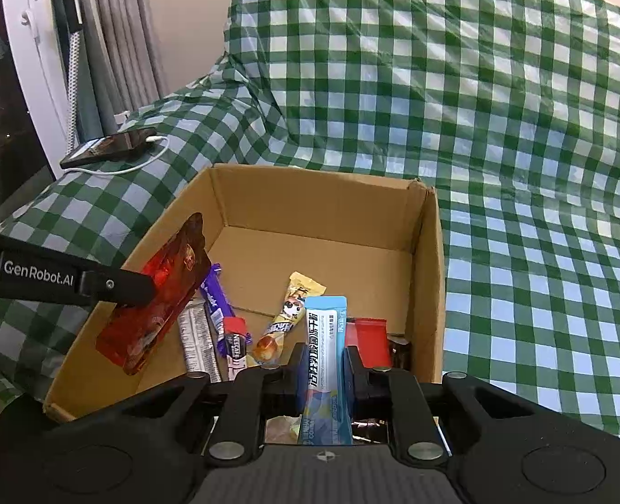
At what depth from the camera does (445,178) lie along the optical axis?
22.03 inches

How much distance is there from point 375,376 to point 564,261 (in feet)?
1.60

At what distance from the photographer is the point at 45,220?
12.42 inches

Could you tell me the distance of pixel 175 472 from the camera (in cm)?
4.6

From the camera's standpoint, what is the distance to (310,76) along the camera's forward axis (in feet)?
1.85

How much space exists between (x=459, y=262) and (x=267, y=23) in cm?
54.4

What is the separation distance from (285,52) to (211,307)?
48.1cm

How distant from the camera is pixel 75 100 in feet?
1.92

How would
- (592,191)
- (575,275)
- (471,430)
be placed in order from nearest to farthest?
(471,430), (575,275), (592,191)

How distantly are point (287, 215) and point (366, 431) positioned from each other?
0.28 metres

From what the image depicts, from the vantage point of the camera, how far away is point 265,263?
41.9cm

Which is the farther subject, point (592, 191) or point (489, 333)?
point (592, 191)

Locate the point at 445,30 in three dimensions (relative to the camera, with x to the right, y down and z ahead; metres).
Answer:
(0.223, -0.387, 0.457)

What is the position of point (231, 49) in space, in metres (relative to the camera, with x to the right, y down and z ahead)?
(-0.158, -0.399, 0.568)

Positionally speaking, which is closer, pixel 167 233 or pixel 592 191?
pixel 167 233

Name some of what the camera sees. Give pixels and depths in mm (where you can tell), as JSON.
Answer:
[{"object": "light-blue snack stick", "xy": [326, 350], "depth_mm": 128}, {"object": "phone", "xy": [107, 147], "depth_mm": 405}, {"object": "open brown cardboard box", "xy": [424, 260]}]

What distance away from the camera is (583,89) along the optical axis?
1.326 feet

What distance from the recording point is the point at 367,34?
50.2 cm
